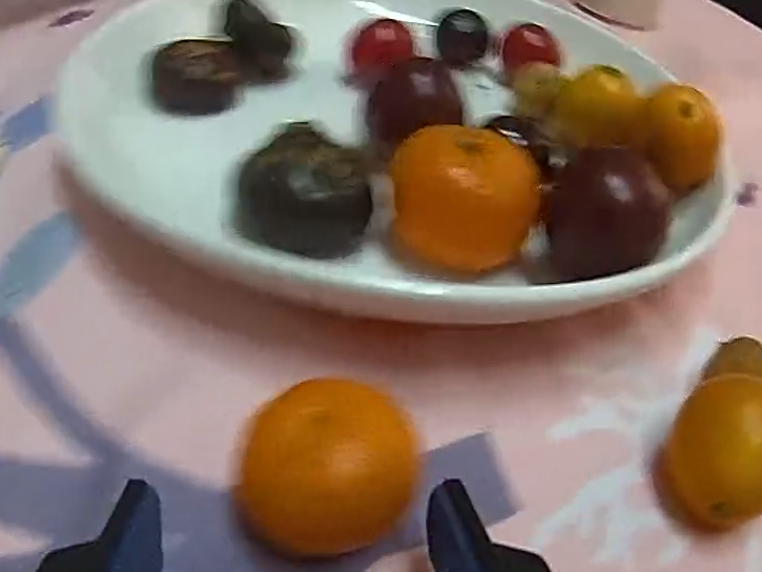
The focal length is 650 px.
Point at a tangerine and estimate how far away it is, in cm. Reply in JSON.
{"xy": [329, 464], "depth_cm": 11.7}
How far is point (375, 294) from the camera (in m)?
0.141
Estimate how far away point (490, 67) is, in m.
0.281
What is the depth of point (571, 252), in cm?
16.2
